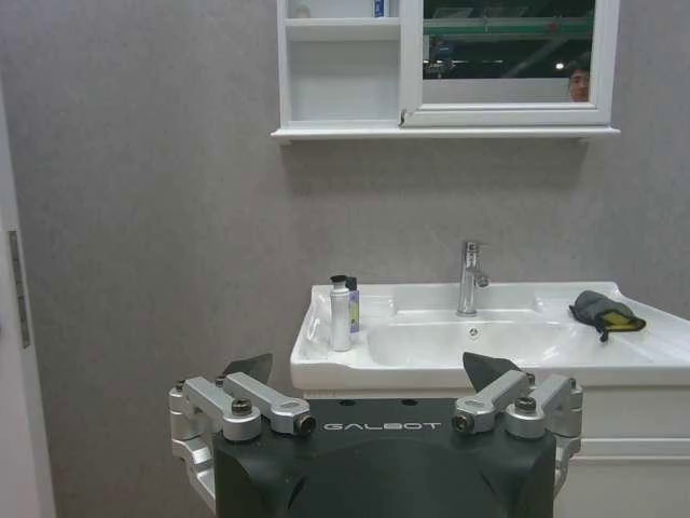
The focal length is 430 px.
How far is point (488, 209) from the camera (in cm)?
111.2
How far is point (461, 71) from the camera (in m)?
0.98
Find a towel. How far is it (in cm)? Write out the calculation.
Position in the image: (606, 313)
Endpoints: (580, 295), (625, 332)
Apparent size = √((625 - 580)² + (332 - 295)²) = 58 px
True size ≈ 13.5 cm
Distance from the camera = focal length · true size / apparent size = 430 · 13.5 / 58 = 100.1 cm
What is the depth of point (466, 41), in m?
0.97
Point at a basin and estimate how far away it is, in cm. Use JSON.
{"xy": [496, 340], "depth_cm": 103.0}
